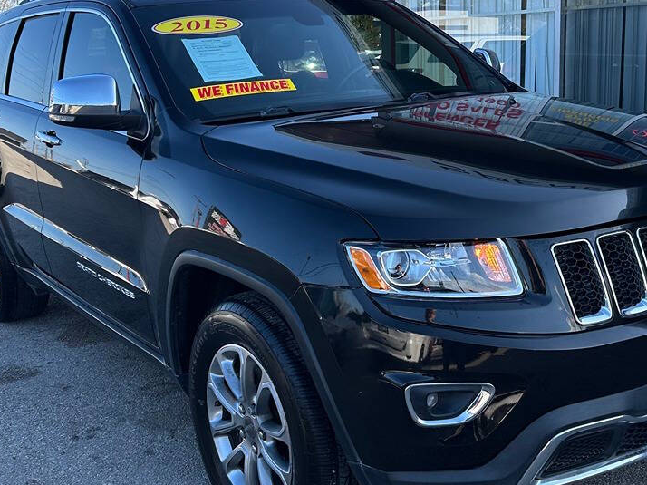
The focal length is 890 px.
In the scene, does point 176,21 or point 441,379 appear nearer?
point 441,379

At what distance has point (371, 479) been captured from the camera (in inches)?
96.4

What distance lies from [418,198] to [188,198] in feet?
3.14

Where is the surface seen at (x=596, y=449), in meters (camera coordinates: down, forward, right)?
(0.57, 2.45, 0.75)

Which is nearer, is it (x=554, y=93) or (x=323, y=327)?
(x=323, y=327)

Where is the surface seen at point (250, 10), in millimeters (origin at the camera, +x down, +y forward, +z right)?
(-997, 3827, -313)

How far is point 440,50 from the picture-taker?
4325mm

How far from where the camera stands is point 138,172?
3.38 metres

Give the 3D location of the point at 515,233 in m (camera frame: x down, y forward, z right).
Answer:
(-0.02, 2.36, 0.51)

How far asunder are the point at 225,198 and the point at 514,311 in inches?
41.0

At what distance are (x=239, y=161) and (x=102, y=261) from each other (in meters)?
1.15

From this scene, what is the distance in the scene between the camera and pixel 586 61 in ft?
25.1

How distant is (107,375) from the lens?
15.3ft

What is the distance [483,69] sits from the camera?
4298 millimetres

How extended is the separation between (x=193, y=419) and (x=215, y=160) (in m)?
0.94

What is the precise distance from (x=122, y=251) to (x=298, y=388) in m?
1.30

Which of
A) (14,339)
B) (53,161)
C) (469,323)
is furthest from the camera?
(14,339)

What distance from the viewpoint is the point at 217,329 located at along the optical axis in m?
2.93

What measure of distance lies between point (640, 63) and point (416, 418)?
5737 mm

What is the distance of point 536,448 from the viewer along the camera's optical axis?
2337mm

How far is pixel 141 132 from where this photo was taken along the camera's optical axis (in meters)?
3.35

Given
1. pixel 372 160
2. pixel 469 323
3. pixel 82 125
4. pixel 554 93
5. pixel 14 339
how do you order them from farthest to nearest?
pixel 554 93 → pixel 14 339 → pixel 82 125 → pixel 372 160 → pixel 469 323

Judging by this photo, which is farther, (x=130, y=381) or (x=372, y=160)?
(x=130, y=381)
